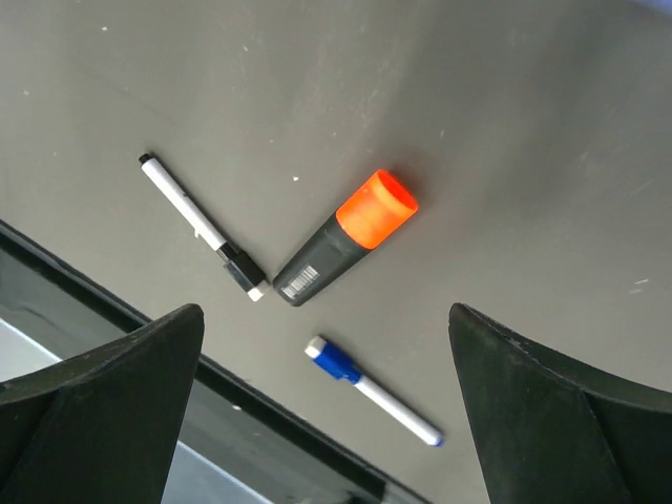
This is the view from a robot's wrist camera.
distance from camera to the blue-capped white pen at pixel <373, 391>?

27.1 cm.

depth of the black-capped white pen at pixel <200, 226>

25.4 cm.

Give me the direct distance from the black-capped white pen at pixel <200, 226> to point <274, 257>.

5.0 cm.

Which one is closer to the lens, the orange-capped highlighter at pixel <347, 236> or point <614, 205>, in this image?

Point <614, 205>.

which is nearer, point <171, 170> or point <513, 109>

Point <513, 109>.

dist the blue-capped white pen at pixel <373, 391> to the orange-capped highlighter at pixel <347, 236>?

12.1 cm.

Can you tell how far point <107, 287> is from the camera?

34.7 cm.

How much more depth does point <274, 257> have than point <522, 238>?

6.6 cm.

